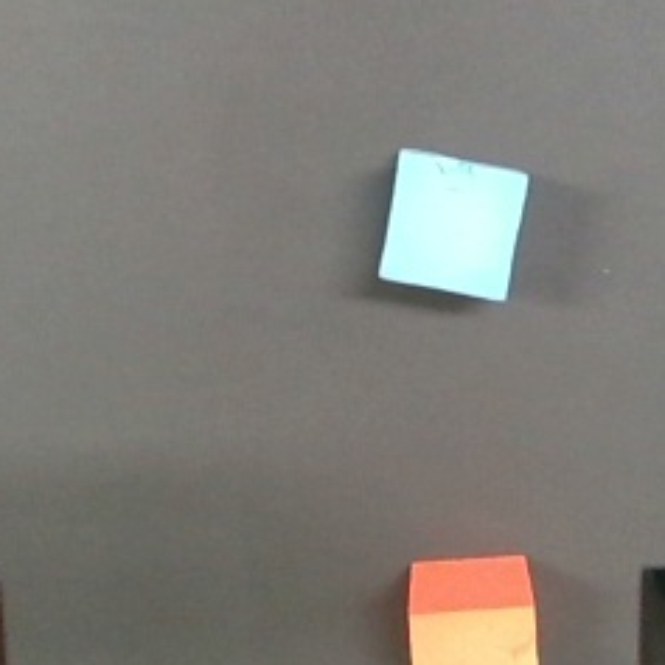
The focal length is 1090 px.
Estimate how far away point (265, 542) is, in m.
0.580
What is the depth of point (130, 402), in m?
0.577
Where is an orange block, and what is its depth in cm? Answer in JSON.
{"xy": [472, 627], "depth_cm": 51.9}
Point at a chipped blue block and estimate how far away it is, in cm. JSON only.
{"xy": [455, 211], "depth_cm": 51.4}
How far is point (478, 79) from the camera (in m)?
0.549
